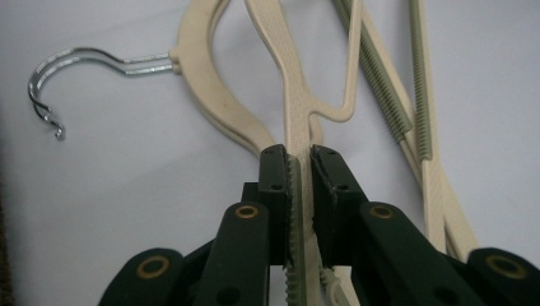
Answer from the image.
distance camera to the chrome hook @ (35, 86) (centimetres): 15.7
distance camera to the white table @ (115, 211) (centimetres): 13.4
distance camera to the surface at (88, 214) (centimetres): 13.2
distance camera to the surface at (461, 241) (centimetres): 12.7
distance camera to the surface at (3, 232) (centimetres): 12.3
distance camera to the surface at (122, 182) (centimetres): 14.0
